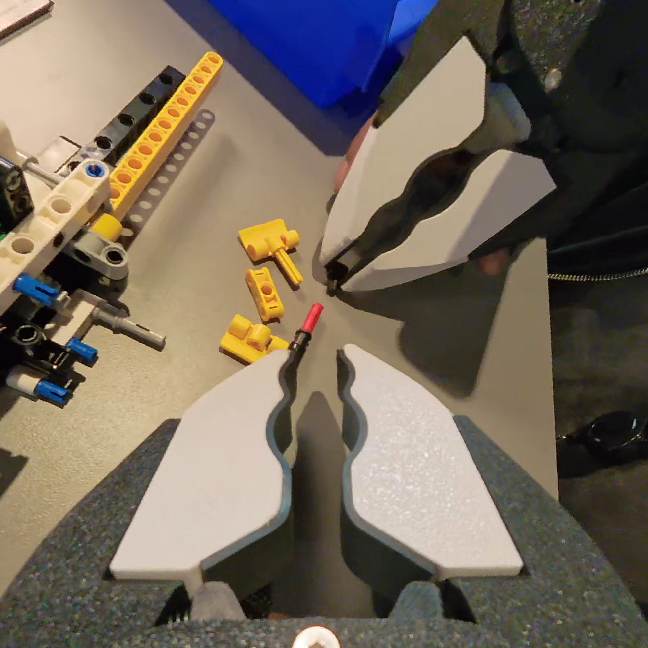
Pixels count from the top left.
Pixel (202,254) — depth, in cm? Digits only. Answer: 17.3
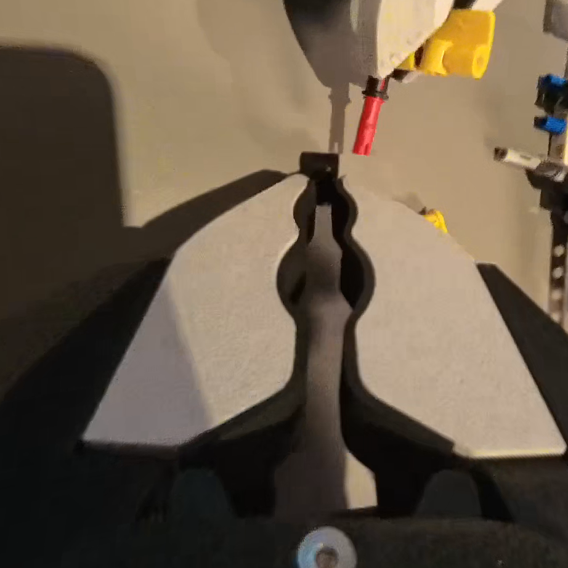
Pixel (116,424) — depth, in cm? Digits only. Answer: 7.2
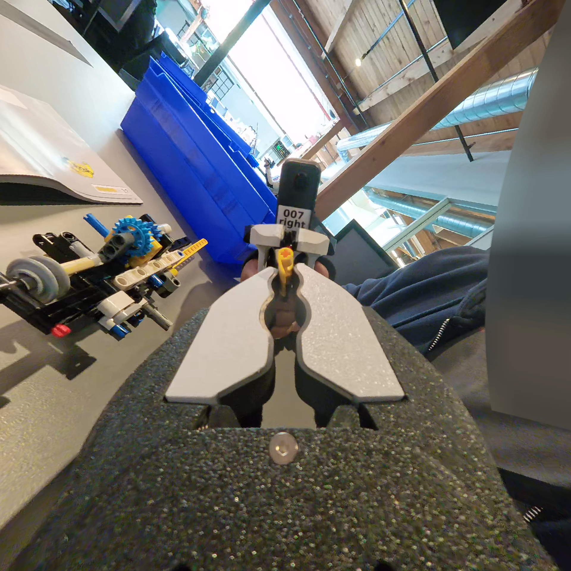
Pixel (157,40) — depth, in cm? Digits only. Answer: 159.2
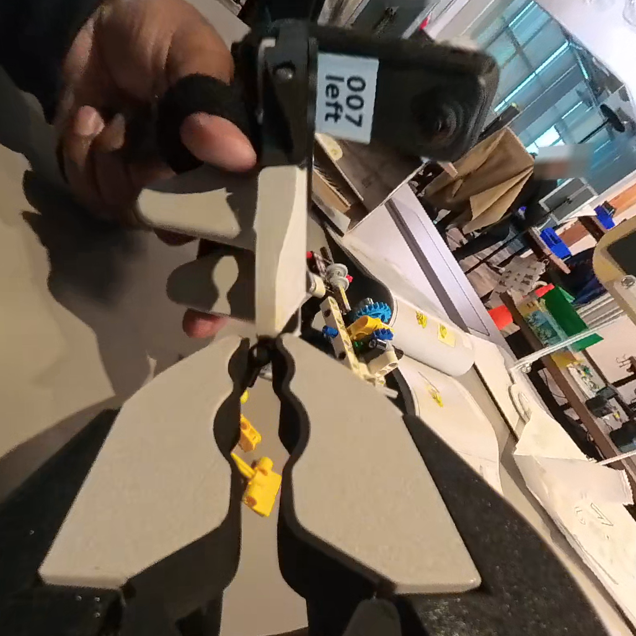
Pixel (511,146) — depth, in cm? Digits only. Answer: 358.9
